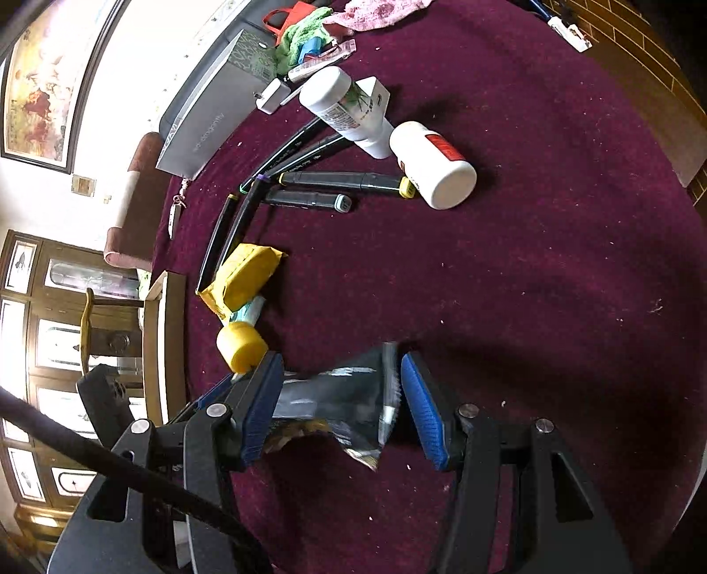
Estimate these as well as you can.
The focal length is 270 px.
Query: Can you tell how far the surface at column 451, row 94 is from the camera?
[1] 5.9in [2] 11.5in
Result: [1] 5.9in
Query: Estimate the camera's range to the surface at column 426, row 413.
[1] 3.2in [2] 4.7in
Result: [1] 3.2in
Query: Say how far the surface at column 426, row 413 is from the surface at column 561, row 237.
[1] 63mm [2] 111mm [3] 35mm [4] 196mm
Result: [2] 111mm
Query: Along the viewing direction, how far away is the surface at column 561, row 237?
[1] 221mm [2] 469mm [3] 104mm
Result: [3] 104mm
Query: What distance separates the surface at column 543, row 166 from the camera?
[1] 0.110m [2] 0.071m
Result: [1] 0.110m
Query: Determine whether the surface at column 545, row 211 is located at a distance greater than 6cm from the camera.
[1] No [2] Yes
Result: [2] Yes
